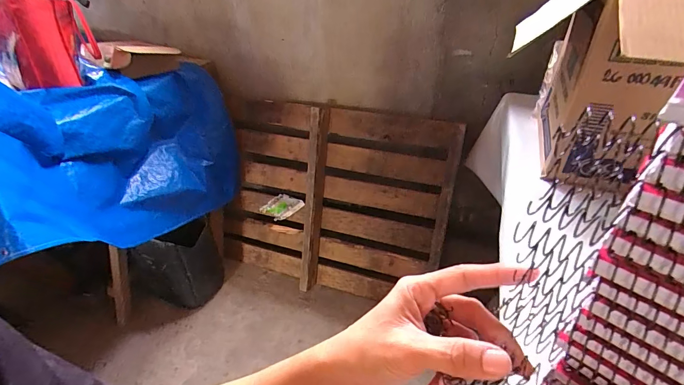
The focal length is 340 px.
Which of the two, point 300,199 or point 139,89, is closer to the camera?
point 139,89

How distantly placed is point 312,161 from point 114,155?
0.605 meters

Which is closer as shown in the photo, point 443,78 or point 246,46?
point 443,78

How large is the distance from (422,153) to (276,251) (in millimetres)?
721

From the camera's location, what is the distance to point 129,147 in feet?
3.272

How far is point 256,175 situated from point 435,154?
0.687 m

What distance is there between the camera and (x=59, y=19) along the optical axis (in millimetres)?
843

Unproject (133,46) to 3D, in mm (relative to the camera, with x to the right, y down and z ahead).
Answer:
(-605, -423, 987)

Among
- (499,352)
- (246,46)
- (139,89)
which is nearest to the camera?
(499,352)

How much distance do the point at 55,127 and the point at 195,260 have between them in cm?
81.0

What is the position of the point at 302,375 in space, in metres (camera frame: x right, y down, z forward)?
(-0.028, 0.129, 0.240)

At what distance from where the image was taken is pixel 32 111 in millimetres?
724

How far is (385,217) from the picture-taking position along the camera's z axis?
1229mm

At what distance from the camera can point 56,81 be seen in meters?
0.860

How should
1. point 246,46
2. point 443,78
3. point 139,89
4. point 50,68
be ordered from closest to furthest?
point 50,68 < point 139,89 < point 443,78 < point 246,46

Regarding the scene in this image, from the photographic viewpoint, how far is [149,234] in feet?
3.274

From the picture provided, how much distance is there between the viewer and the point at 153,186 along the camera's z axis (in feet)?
3.517

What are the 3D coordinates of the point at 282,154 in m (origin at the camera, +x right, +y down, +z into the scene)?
(-0.223, -0.143, 1.286)

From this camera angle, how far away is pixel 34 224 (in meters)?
0.570

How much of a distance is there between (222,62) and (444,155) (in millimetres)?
892

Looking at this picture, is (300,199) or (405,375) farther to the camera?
(300,199)

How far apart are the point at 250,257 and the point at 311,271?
278mm

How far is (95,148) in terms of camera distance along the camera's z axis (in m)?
0.907
